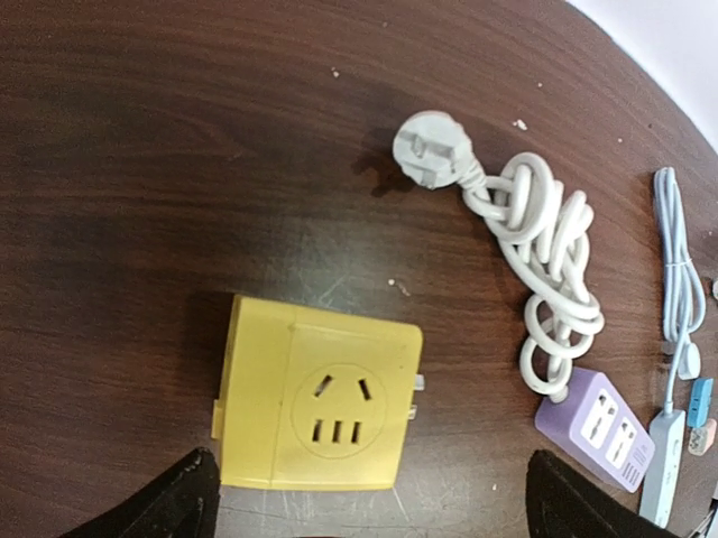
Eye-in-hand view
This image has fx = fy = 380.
- To reach the yellow cube socket, does the purple power strip need to go left or right, judging by the image?
= left
- Would getting the yellow cube socket to the purple power strip involve moving it closer to the camera or farther from the camera?
= farther
